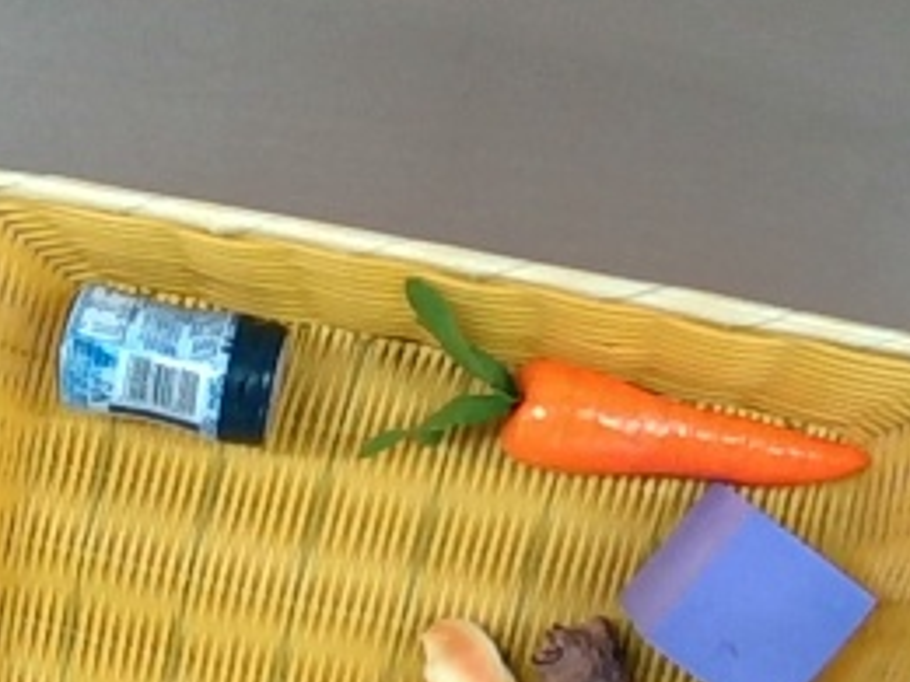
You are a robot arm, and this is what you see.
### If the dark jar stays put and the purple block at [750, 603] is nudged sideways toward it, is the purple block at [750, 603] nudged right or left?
left

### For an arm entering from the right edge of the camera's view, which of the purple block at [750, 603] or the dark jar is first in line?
the purple block

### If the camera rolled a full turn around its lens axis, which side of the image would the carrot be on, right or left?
right

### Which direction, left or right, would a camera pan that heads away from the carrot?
left

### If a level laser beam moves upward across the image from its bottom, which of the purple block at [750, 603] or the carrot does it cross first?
the purple block

